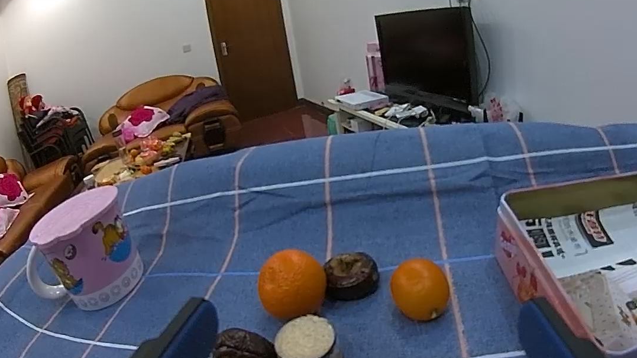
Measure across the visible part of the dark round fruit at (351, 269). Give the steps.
Real size ≈ 3.3 cm
Endpoints: (350, 252), (353, 300)
Size in the image = √((353 - 350)² + (300 - 252)²) = 48 px
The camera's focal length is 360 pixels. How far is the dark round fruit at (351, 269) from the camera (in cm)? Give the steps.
Distance = focal length × real size / size in the image = 360 × 3.3 / 48 = 24.8 cm
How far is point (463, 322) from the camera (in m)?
0.208
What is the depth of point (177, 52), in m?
3.504
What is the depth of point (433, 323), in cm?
21.1
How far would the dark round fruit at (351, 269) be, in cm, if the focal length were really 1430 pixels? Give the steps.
Distance = focal length × real size / size in the image = 1430 × 3.3 / 48 = 98.3 cm
